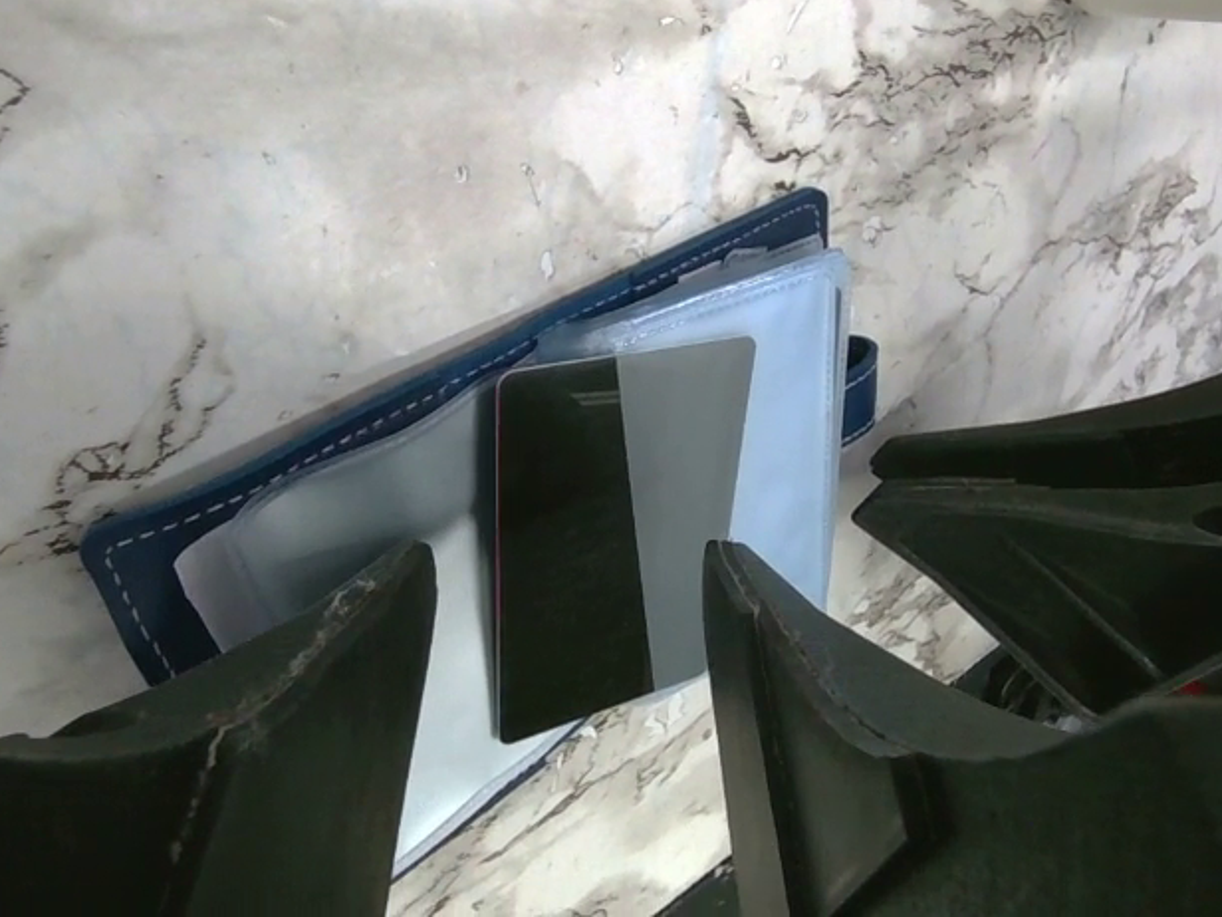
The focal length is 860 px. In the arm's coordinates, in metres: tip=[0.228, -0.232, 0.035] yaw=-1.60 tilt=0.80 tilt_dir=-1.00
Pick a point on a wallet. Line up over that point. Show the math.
Wallet: at (362, 475)
Spot straight below the gripper: (524, 528)
Error right in the image: about -0.028 m
Error up in the image: about 0.018 m
Image right, in the arm's axes = (cos(yaw), sin(yaw)) = (cos(-1.60), sin(-1.60)) = (-0.029, -1.000)
Image up, in the arm's axes = (-sin(yaw), cos(yaw)) = (1.000, -0.029)
Move = error right * image right + error up * image up = -0.028 * (-0.029, -1.000) + 0.018 * (1.000, -0.029) = (0.019, 0.027) m
Target = tip + move = (0.228, -0.232) + (0.019, 0.027) = (0.247, -0.205) m
Length of the move = sqrt(0.019^2 + 0.027^2) = 0.033 m
Lined up to begin with (within 0.02 m)? 0.033 >= 0.02, so no
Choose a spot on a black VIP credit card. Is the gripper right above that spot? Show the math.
Black VIP credit card: at (619, 429)
Spot straight below the gripper: (524, 528)
Error right in the image: about 0.019 m
Error up in the image: about 0.017 m
Image right, in the arm's axes = (cos(yaw), sin(yaw)) = (cos(-1.60), sin(-1.60)) = (-0.029, -1.000)
Image up, in the arm's axes = (-sin(yaw), cos(yaw)) = (1.000, -0.029)
Move = error right * image right + error up * image up = 0.019 * (-0.029, -1.000) + 0.017 * (1.000, -0.029) = (0.016, -0.019) m
Target = tip + move = (0.228, -0.232) + (0.016, -0.019) = (0.244, -0.251) m
Length of the move = sqrt(0.016^2 + (-0.019)^2) = 0.025 m
Lined up (within 0.02 m)? 0.025 >= 0.02, so no
